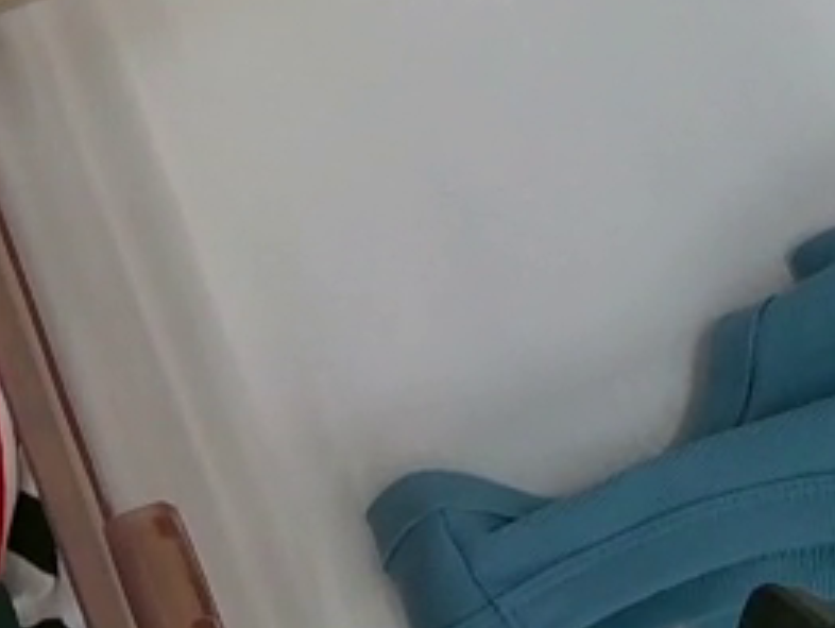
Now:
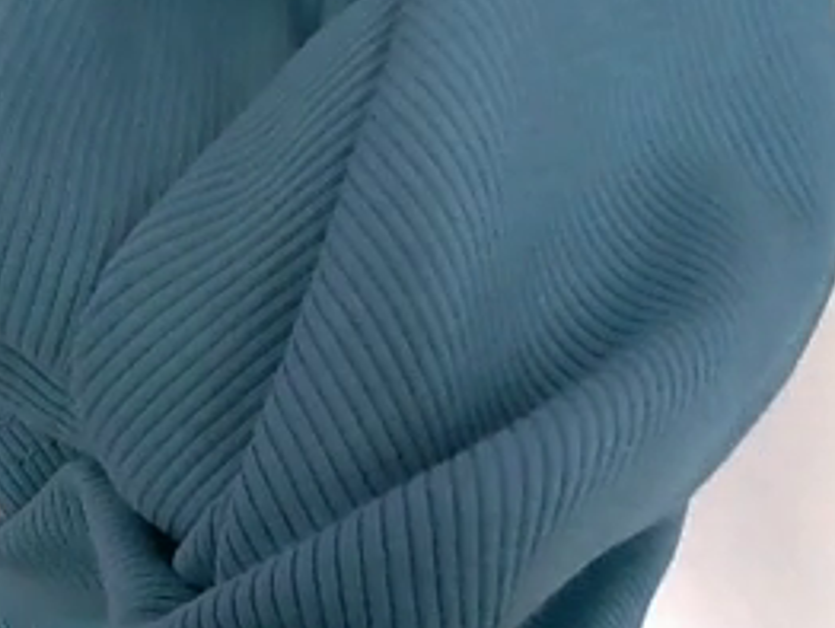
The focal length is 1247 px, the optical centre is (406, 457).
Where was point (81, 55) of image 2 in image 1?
out of view
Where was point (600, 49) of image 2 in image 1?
out of view
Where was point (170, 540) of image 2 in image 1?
moved
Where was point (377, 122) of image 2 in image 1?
out of view
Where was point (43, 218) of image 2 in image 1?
out of view
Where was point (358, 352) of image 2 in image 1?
out of view
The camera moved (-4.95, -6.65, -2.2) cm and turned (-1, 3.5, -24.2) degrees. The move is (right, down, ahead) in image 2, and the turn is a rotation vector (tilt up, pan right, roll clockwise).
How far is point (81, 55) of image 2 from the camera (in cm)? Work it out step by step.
Match in image 1: out of view, so can't triangulate
Depth by eye ≈ 11.1 cm
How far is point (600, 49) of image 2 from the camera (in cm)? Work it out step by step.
Match in image 1: out of view, so can't triangulate
Depth by eye ≈ 10.8 cm
